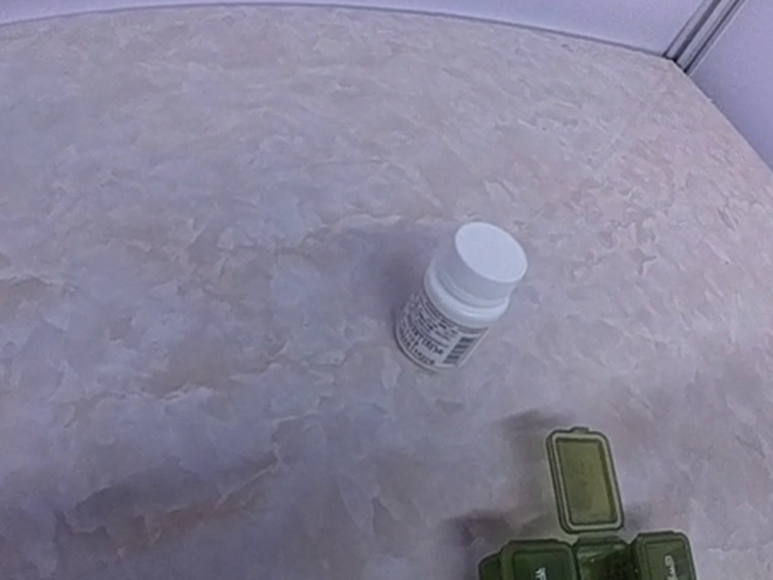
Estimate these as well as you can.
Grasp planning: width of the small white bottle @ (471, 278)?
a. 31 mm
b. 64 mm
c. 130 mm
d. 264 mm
a
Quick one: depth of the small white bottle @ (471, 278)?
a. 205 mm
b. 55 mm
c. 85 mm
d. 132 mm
a
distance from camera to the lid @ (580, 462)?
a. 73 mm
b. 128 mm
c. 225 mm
c
